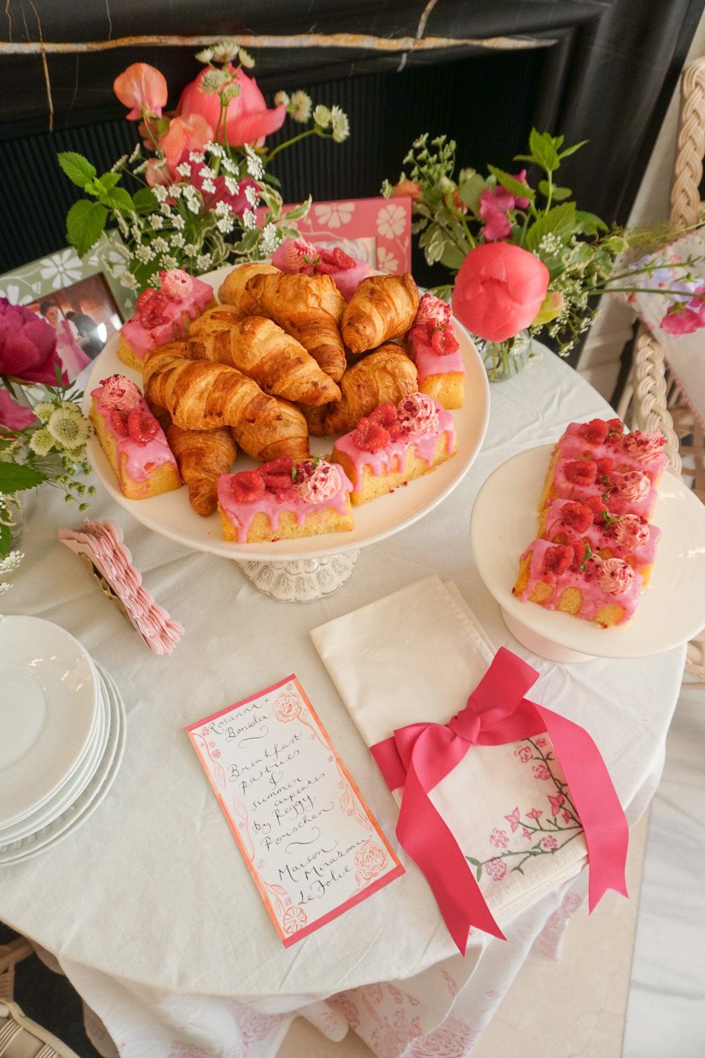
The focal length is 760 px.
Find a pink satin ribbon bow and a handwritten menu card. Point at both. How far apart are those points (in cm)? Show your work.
Pink satin ribbon bow: pixel (496, 729), depth ~ 59.6 cm
Handwritten menu card: pixel (294, 809), depth ~ 57.4 cm
Gap across the image ~ 16.7 cm
Depth gap = 59.6 - 57.4 = 2.2 cm
Straight-line distance = sqrt(gap across the image**2 + depth gap**2) = sqrt(16.7**2 + 2.2**2) = 16.8 cm
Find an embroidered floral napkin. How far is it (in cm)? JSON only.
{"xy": [488, 780], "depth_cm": 58.1}
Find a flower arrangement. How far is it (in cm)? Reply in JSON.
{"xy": [196, 169], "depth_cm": 68.3}
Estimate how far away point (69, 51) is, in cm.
72.4
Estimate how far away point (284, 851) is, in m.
0.556
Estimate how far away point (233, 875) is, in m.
0.549
